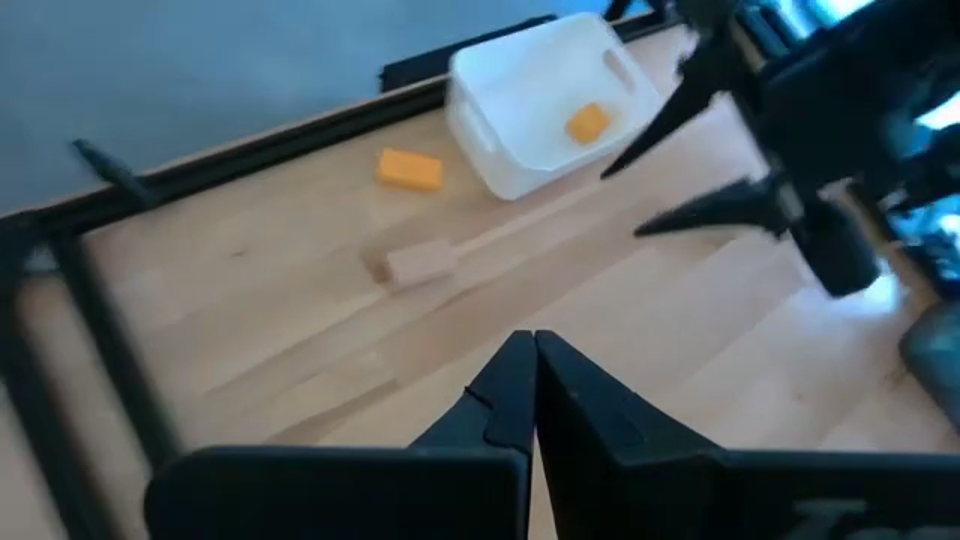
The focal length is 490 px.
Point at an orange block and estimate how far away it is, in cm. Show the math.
Pixel: (408, 170)
Endpoints: (380, 164), (442, 177)
Size in the image = sqrt((442 - 380)^2 + (177 - 164)^2) = 63 px
Actual size ≈ 6.2 cm
Distance from the camera = focal length * actual size / size in the image = 490 * 6.2 / 63 = 48.2 cm
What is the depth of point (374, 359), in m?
0.428
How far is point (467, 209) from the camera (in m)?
0.504
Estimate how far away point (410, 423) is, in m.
0.418
